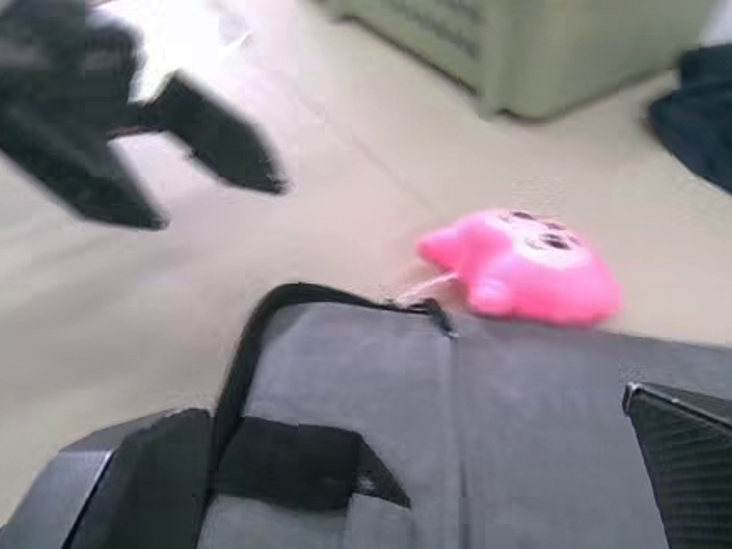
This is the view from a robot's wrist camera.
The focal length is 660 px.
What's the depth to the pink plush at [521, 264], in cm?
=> Around 34.0 centimeters.
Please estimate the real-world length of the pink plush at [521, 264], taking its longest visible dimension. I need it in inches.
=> Around 4.2 inches.
